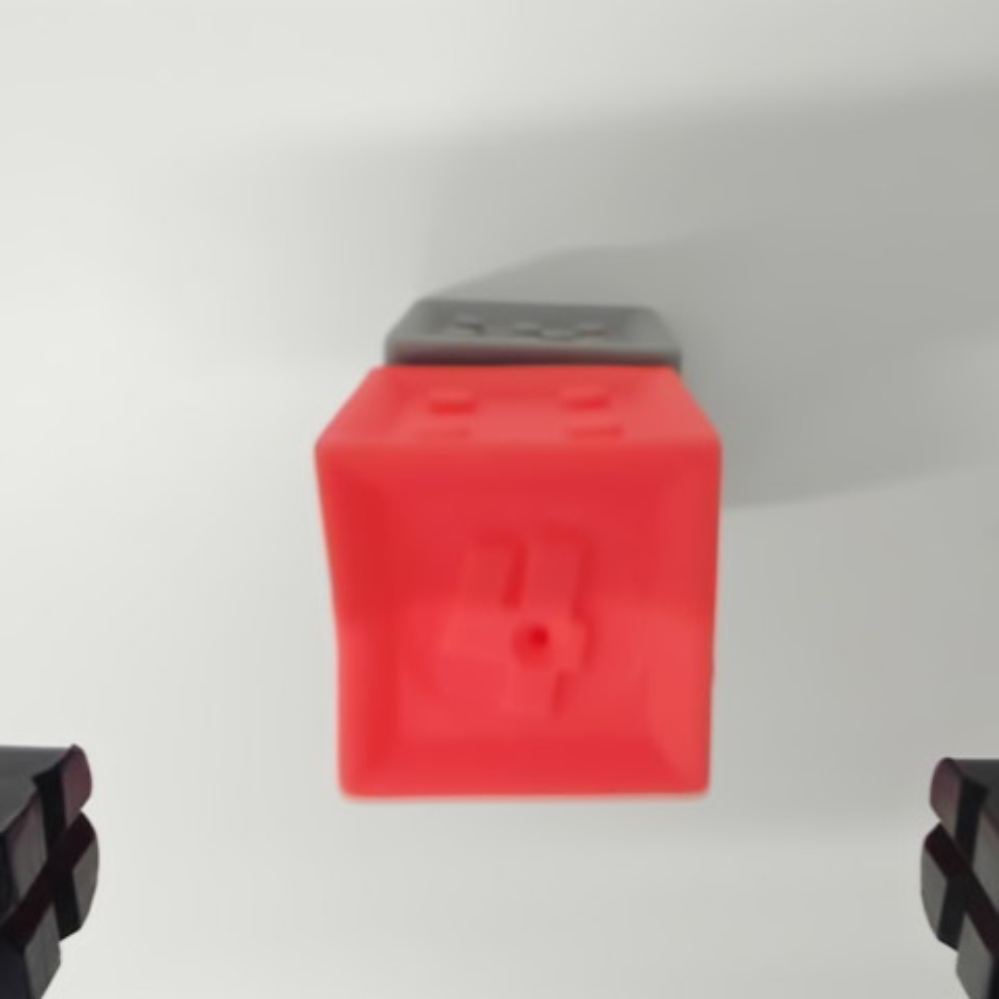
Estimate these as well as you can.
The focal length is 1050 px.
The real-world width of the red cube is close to 5.2cm.
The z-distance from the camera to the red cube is 14.5cm.
